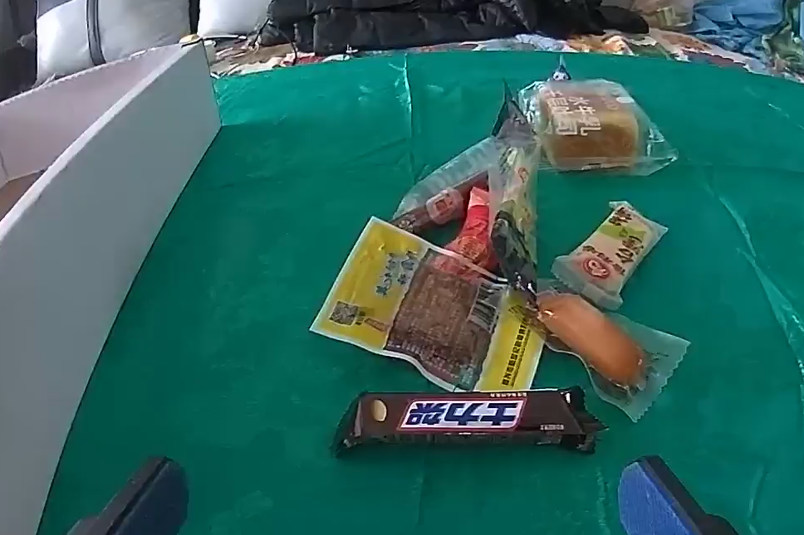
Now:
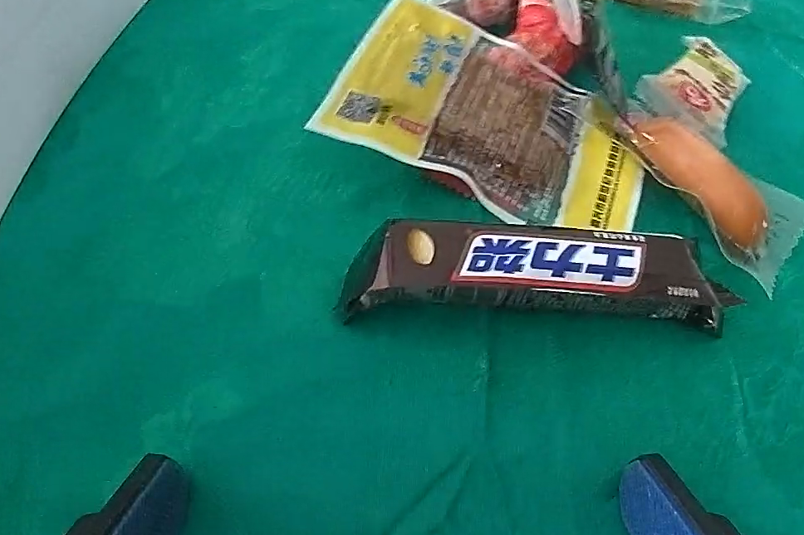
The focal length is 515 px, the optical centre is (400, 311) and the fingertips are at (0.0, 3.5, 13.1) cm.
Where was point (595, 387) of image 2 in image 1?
[493, 492]
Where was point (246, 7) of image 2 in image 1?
[265, 204]
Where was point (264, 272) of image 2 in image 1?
[285, 425]
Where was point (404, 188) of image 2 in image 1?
[373, 370]
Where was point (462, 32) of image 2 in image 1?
[415, 248]
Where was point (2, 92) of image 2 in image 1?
[87, 278]
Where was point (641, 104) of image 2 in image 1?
[554, 281]
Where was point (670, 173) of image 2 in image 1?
[563, 338]
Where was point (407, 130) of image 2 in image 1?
[375, 328]
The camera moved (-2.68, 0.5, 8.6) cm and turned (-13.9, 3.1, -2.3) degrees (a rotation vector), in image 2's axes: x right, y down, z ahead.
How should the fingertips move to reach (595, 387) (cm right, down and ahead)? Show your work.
Same point in image 1: (493, 492)
Lens distortion: small
With the camera's turn undone = (493, 492) rotated by (13.9, -3.1, 2.3) degrees = (456, 362)
Shift in x = 456 − 595 = -139 px
Pixels from centre = 456 − 400 = 56 px
Depth = (focal length × move right − pixels from centre × move ahead) ÷ shift = (515 × (-2.68) − 56 × 8.6) ÷ (-139) = (-1380.2 − 481.6) ÷ (-139) = -1861.8 ÷ (-139) = 13.4 cm
Right of the camera ≈ 5.4 cm
Down from the camera ≈ 2.1 cm
Offset = (right, down, depth) − fingertips = (5.4, 2.1, 13.4) − (0.0, 3.5, 13.1) = (5.4, -1.4, 0.3) cm
Between the fingers? no
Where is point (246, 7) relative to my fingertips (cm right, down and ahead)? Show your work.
Same point in image 1: (265, 204)
Lens distortion: too large to triangulate
Estimated depth ≈ 25.9 cm
Right of the camera ≈ -9.2 cm
Down from the camera ≈ -18.2 cm
Offset = (right, down, depth) − fingertips = (-9.2, -18.2, 25.9) − (0.0, 3.5, 13.1) = (-9.2, -21.7, 12.8) cm
Between the fingers? no
